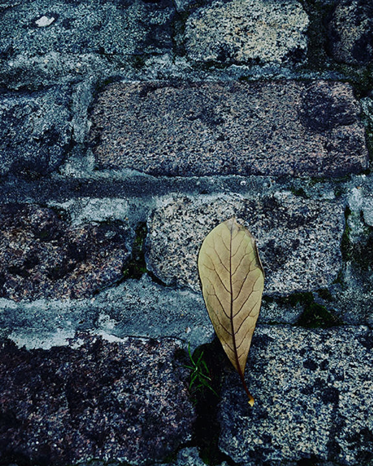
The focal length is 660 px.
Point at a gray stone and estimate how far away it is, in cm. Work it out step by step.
Pixel: (229, 129)
Endpoints: (93, 127), (363, 131)
Size in pixels = √((363 - 93)² + (131 - 127)²) = 270 px
Physical size ≈ 22.9 cm
Depth = focal length · physical size / size in pixels = 660 · 22.9 / 270 = 56.0 cm
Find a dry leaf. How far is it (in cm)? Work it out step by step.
Pixel: (232, 288)
Endpoints: (225, 221), (251, 404)
Size in pixels = √((251 - 225)² + (404 - 221)²) = 185 px
Physical size ≈ 13.0 cm
Depth = focal length · physical size / size in pixels = 660 · 13.0 / 185 = 46.4 cm
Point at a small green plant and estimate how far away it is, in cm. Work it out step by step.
Pixel: (199, 373)
Endpoints: (190, 343), (203, 389)
Size in pixels = √((203 - 190)² + (389 - 343)²) = 48 px
Physical size ≈ 3.5 cm
Depth = focal length · physical size / size in pixels = 660 · 3.5 / 48 = 48.1 cm
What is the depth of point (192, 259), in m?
0.51
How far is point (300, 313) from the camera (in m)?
0.49
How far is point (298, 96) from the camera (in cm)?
57.7
